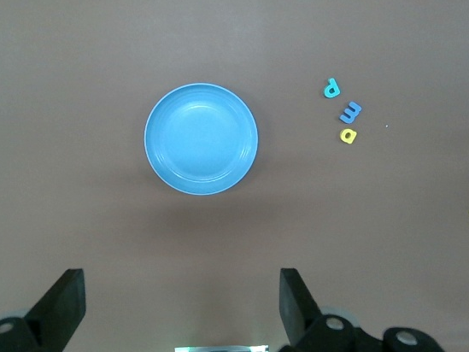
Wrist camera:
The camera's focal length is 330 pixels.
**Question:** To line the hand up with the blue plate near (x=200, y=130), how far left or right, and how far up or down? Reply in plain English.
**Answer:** In the plane at right angles to the fingers, the tool must move to align with the blue plate by 0.3 centimeters to the right and 6.1 centimeters up.

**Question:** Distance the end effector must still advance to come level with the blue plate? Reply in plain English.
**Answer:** Measured along the approach axis, the fingertips are short of the blue plate by 43.8 centimeters.

